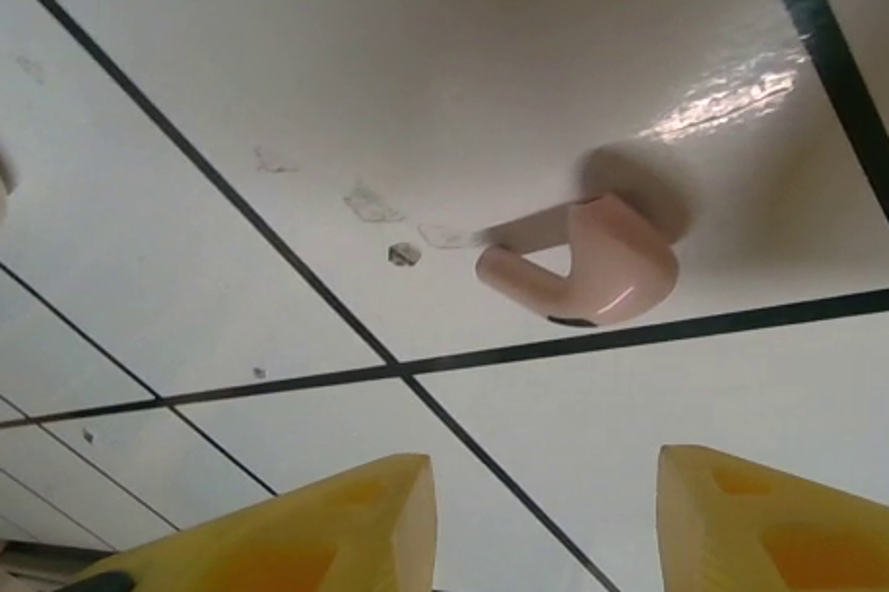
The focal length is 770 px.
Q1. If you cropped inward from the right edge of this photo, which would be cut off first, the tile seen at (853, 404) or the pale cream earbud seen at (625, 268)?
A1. the tile

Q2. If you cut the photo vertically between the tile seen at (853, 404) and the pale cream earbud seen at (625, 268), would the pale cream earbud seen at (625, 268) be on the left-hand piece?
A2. yes

